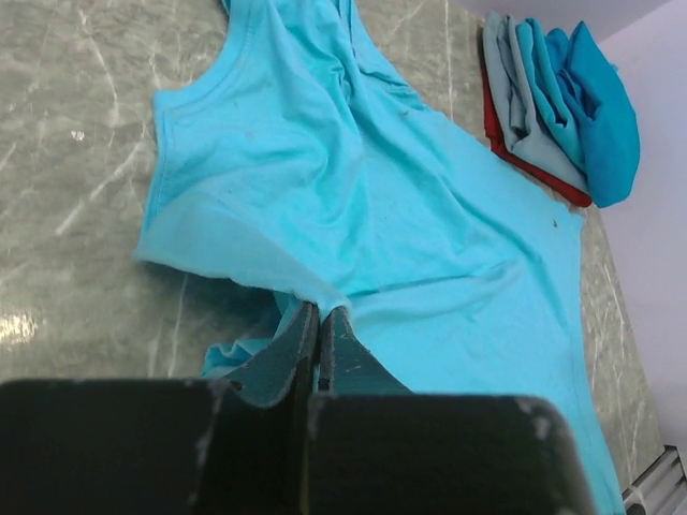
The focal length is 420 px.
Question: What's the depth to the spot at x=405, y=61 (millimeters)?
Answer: 488 millimeters

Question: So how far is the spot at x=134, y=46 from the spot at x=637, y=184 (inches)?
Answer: 30.1 inches

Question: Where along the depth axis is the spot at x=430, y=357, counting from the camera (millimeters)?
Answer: 400 millimeters

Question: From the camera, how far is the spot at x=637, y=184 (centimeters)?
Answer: 70.4 centimeters

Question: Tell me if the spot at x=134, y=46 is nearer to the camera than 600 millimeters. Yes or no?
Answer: yes

